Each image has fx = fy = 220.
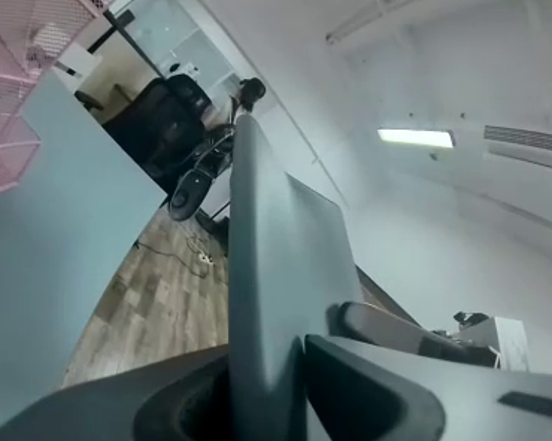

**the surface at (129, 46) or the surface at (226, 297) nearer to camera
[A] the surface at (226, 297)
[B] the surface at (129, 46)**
[B]

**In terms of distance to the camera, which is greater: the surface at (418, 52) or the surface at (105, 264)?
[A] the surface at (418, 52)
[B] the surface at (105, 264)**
[A]

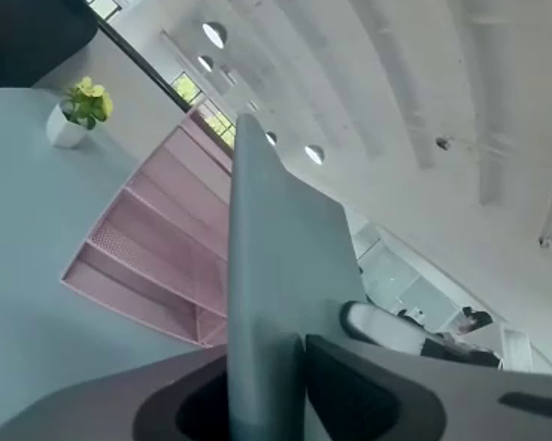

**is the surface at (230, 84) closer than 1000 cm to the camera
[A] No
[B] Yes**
[B]

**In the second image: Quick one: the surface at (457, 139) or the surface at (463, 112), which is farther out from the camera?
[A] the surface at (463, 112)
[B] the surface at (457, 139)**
[B]

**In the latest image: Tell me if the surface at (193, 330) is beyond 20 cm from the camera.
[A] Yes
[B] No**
[A]

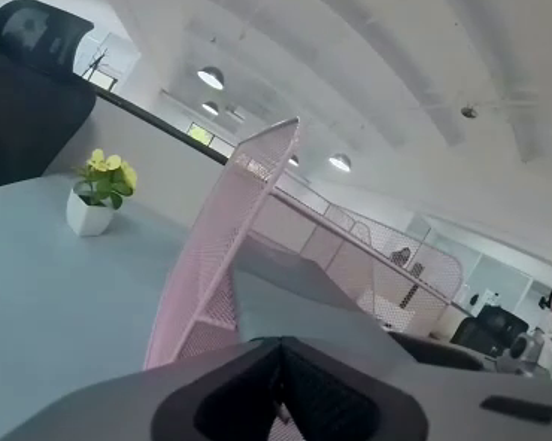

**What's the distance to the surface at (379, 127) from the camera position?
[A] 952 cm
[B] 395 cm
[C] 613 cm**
[B]

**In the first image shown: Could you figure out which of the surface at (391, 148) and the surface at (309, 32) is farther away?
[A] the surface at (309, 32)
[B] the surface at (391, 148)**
[B]

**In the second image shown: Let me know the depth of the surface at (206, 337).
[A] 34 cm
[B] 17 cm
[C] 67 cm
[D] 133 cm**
[A]

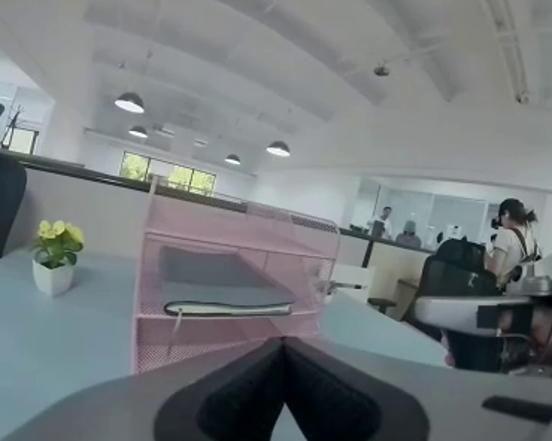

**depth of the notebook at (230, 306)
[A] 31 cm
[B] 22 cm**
[B]

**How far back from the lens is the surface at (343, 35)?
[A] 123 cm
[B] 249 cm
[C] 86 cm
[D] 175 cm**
[B]

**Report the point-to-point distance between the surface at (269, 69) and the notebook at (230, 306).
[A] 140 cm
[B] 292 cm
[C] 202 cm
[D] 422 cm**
[D]

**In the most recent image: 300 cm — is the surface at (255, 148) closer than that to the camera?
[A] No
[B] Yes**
[A]

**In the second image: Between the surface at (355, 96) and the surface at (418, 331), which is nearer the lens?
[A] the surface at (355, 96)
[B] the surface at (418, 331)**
[B]

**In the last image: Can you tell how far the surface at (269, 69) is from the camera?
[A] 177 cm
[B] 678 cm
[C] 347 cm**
[C]

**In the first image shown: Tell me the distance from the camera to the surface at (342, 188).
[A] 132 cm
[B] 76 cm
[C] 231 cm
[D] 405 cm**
[D]

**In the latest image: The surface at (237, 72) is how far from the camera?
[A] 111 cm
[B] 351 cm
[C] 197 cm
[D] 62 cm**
[B]

